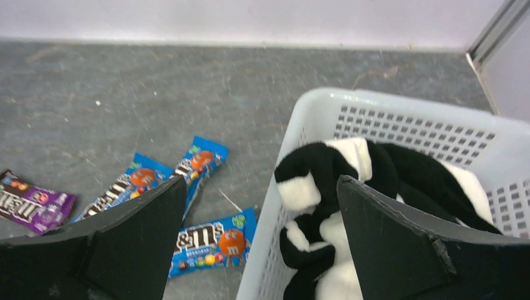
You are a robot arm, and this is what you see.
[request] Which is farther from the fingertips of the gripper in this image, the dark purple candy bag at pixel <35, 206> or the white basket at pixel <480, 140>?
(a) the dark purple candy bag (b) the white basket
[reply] a
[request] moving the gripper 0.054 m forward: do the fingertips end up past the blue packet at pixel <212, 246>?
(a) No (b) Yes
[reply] b
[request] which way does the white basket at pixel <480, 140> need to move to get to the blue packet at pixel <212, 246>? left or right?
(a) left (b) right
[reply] a
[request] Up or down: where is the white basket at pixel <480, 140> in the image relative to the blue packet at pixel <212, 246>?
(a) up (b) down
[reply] a
